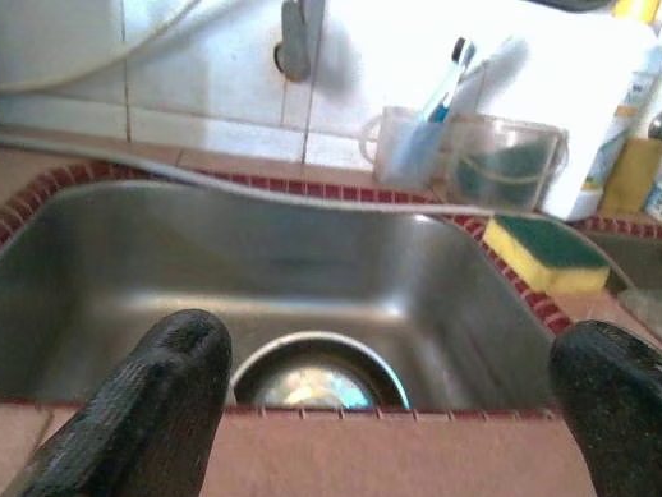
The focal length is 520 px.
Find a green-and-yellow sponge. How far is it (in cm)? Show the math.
Position in the image: (543, 249)
Edge pixels: (495, 217), (596, 291)
Size in pixels = sqrt((596 - 495)^2 + (291 - 217)^2) = 125 px
True size: about 10.8 cm
Distance from the camera = focal length * true size / size in pixels = 520 * 10.8 / 125 = 44.9 cm
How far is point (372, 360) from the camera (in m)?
0.404
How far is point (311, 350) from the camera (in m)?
0.415
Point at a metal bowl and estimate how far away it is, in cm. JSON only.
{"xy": [315, 373], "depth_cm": 42.1}
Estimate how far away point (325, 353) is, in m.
0.416
